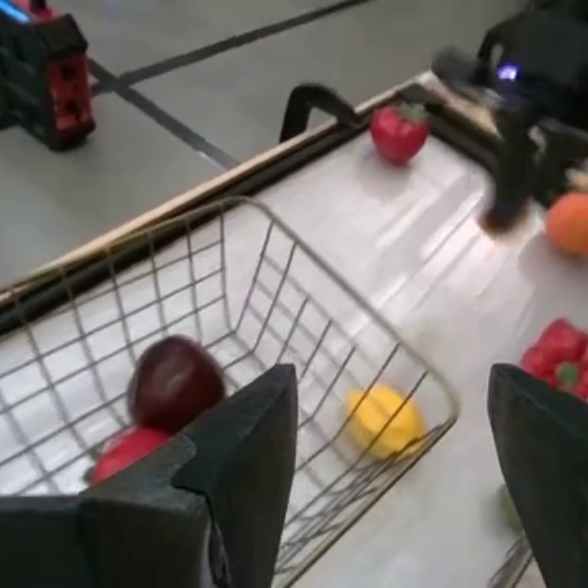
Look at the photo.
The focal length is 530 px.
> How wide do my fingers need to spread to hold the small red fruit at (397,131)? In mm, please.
71
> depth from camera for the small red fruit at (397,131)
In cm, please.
64.8
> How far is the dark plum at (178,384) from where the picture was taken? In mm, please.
351
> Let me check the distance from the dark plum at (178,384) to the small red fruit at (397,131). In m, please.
0.433
